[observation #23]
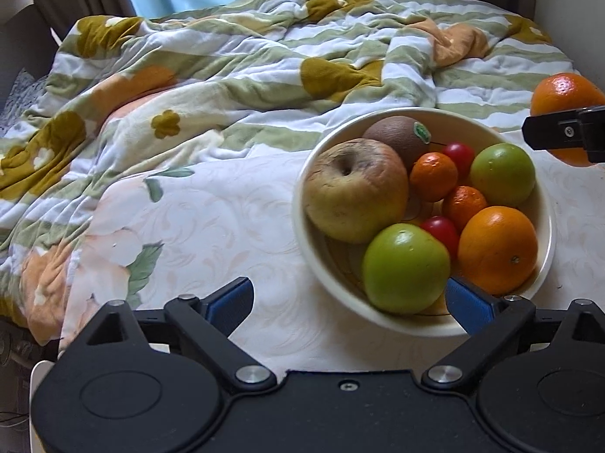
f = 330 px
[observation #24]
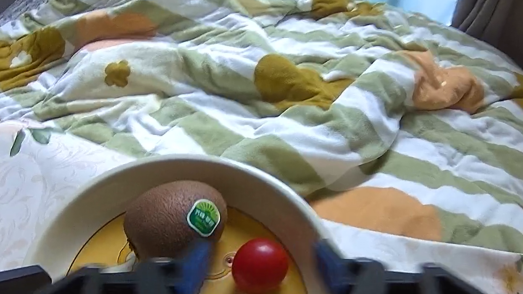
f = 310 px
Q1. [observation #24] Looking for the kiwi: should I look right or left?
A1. left

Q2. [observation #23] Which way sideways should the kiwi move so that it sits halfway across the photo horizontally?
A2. left

